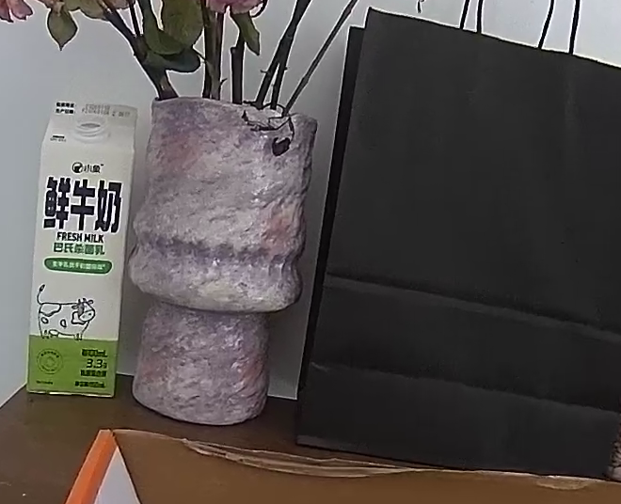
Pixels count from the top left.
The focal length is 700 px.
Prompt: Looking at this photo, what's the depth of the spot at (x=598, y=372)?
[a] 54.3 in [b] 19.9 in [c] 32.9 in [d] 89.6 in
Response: [b] 19.9 in

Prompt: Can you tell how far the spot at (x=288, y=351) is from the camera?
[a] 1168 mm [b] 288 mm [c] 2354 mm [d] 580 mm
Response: [d] 580 mm

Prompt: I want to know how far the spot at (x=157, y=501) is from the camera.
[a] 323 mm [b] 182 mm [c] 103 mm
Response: [a] 323 mm

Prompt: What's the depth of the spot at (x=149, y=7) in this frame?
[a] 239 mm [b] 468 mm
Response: [b] 468 mm

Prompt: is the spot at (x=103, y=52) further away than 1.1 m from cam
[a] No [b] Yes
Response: [a] No

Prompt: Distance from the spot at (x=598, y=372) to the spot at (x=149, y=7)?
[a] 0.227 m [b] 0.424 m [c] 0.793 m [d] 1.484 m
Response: [b] 0.424 m

